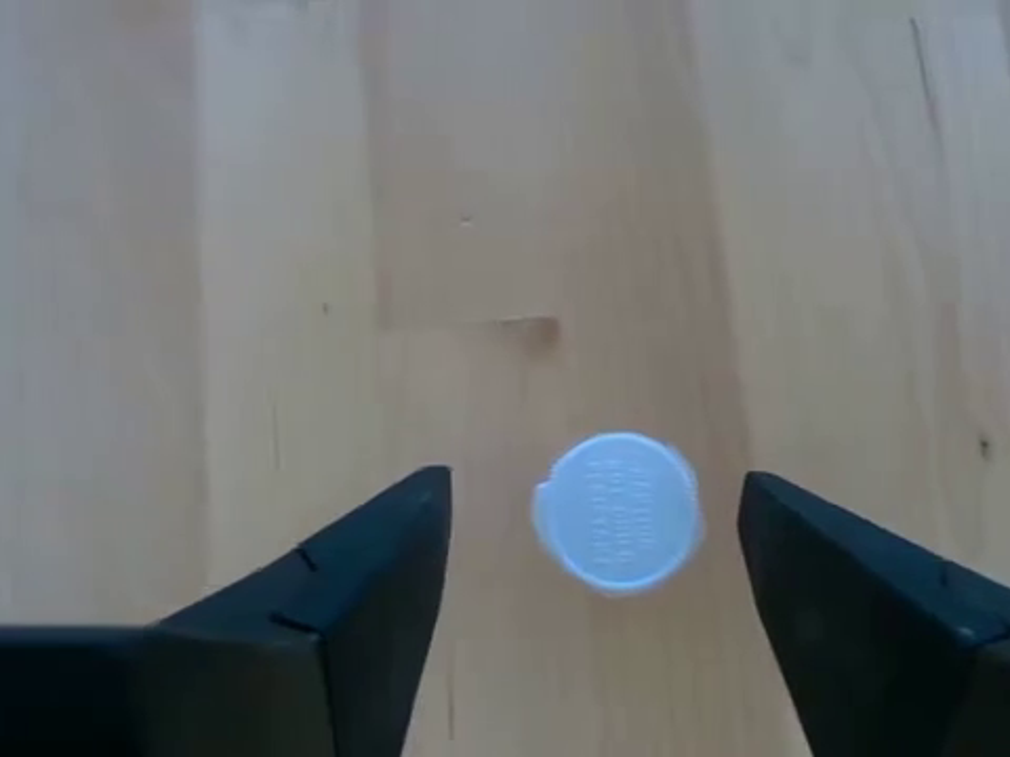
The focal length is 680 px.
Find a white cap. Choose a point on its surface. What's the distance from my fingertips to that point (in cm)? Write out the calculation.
Where the fingertips would meet: pixel (599, 503), depth ~ 11.0 cm
White cap: pixel (617, 497), depth ~ 11.6 cm
Ahead = object depth - fingertip depth = 11.6 - 11.0 = 0.6 cm
Right of the fingertips ~ 0.4 cm
Down from the fingertips ~ 0.0 cm
Total distance = sqrt(ahead**2 + right**2 + down**2) = sqrt(0.6**2 + 0.4**2 + 0.0**2) = 0.7 cm
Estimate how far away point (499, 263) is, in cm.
18.8
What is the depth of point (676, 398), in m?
0.184
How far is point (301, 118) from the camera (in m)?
0.192
